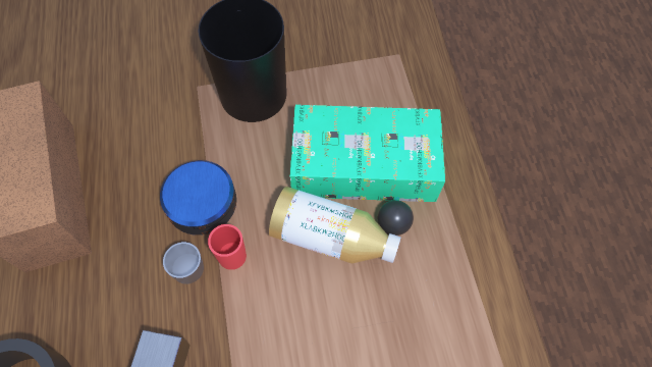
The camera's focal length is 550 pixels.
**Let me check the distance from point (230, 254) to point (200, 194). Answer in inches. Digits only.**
3.6

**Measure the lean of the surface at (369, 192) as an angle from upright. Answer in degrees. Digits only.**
0

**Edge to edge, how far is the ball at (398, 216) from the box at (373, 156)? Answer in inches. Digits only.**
0.4

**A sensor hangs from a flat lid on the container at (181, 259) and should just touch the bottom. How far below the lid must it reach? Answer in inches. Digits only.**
1.1

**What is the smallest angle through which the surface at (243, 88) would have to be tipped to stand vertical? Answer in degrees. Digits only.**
2

